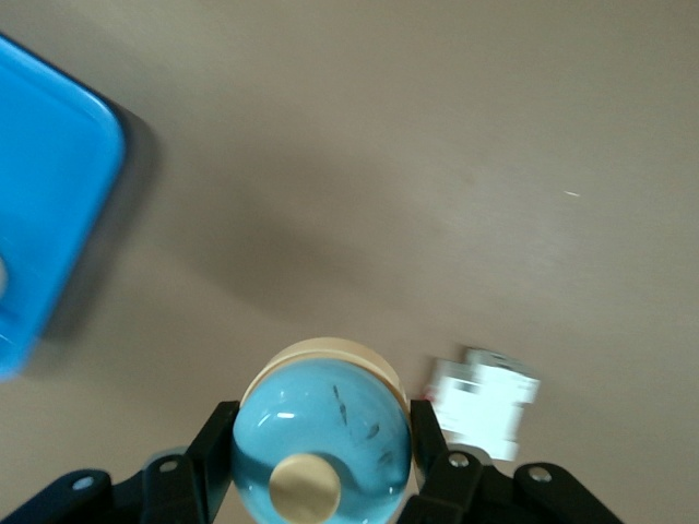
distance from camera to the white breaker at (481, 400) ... 33cm
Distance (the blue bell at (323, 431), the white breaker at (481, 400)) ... 24cm
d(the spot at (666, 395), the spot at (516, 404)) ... 14cm
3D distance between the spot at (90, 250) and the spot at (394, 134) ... 28cm
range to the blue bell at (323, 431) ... 12cm
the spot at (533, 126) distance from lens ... 32cm
